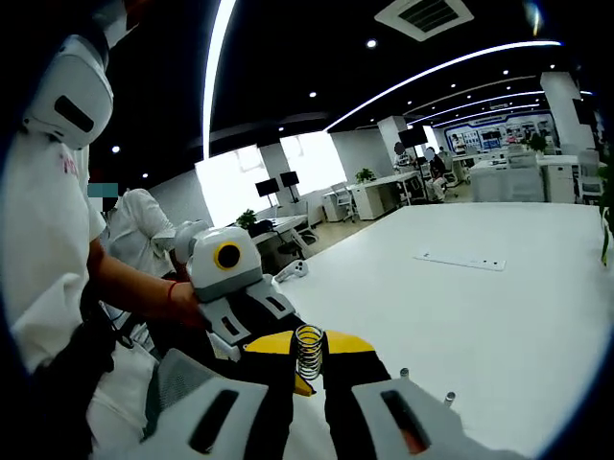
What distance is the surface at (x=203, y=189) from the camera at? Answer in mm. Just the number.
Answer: 4090
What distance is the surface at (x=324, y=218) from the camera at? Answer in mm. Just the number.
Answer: 5393
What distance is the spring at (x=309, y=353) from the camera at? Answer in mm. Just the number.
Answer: 101
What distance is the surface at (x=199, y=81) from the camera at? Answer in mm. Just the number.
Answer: 1840
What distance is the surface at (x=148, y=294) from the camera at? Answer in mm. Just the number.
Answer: 227
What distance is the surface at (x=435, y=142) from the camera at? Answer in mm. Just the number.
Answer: 5585
